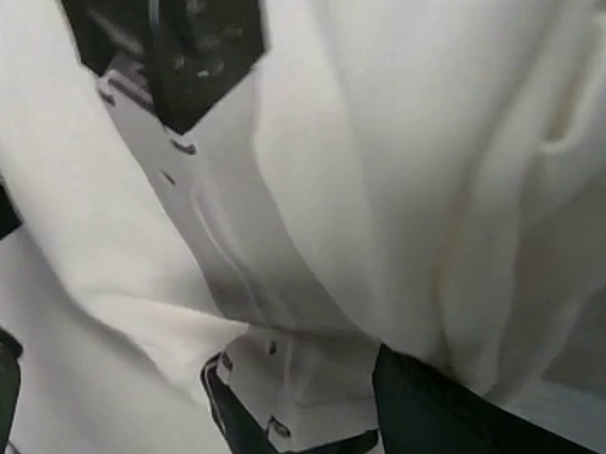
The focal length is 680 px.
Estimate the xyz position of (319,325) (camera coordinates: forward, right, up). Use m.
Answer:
(0.141, 0.003, -0.021)

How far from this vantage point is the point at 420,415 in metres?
0.118

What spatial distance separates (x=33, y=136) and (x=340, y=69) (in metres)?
0.097

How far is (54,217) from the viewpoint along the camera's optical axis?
6.84 inches

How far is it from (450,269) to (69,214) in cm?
10.5

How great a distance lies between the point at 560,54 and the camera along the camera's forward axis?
81mm

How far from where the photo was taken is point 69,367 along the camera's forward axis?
342mm

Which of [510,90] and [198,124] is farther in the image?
[198,124]

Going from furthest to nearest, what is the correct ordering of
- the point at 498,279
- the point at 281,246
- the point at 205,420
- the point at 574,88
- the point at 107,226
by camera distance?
the point at 205,420, the point at 107,226, the point at 281,246, the point at 498,279, the point at 574,88

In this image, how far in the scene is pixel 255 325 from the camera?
156 millimetres

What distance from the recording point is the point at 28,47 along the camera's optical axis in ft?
0.475

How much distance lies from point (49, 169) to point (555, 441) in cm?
12.8

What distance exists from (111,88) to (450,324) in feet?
0.250

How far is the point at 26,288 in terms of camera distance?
1.110ft

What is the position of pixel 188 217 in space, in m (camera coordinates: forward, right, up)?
(0.136, -0.023, 0.002)

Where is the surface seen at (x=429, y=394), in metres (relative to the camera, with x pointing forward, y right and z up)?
(0.116, 0.021, -0.029)

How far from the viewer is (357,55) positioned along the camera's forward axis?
9.3cm

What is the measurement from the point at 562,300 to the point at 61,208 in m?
0.121

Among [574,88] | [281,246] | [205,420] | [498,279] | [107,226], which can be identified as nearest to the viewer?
[574,88]

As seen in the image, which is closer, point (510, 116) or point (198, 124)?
point (510, 116)

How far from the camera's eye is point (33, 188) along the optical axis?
0.569 feet

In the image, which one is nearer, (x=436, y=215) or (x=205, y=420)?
(x=436, y=215)

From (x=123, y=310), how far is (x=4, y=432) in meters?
0.053
